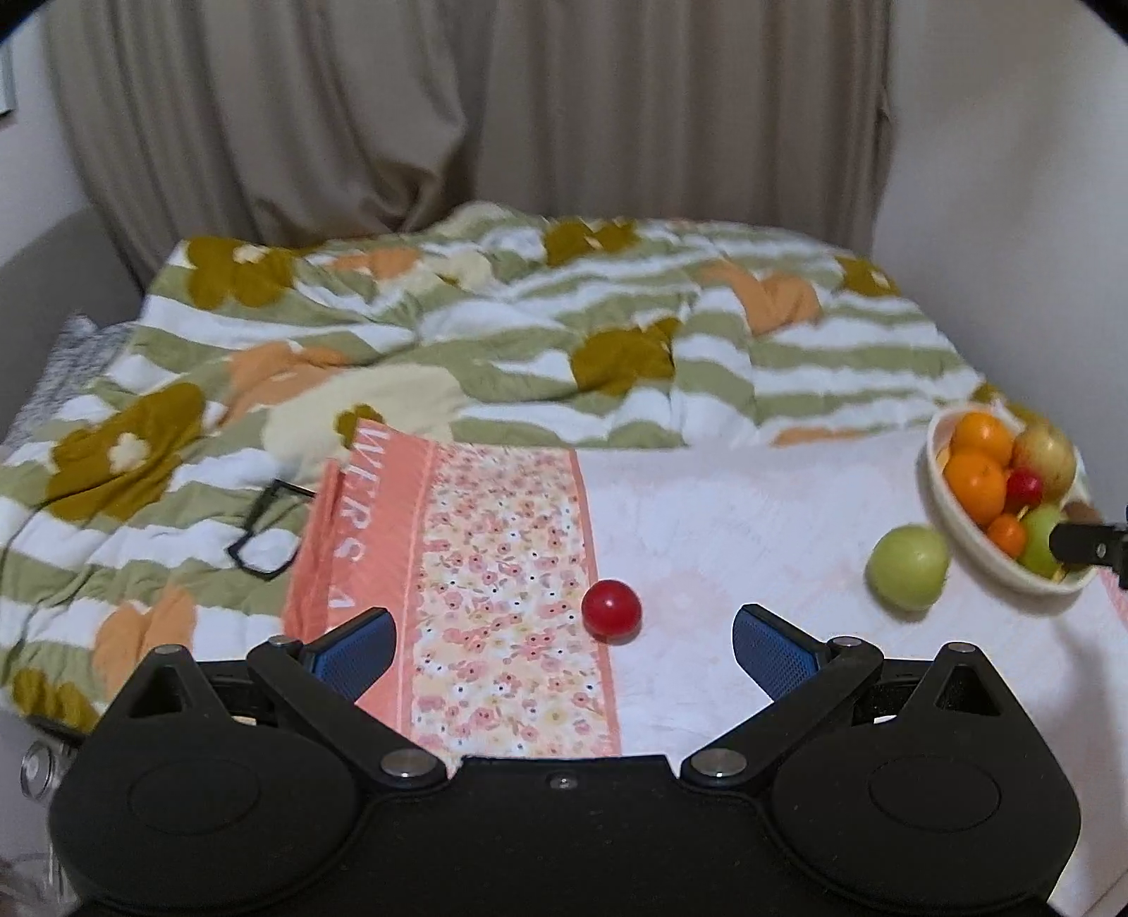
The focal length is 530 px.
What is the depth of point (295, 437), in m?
0.63
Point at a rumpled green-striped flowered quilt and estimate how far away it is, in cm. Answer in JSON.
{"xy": [493, 338], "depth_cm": 79.0}
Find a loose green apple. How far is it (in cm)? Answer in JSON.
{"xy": [907, 566], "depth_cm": 26.2}
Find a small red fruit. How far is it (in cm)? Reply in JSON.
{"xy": [611, 610], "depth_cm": 27.7}
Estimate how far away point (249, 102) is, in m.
0.80
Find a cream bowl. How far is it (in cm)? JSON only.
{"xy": [976, 535], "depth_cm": 27.9}
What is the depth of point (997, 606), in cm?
27.6
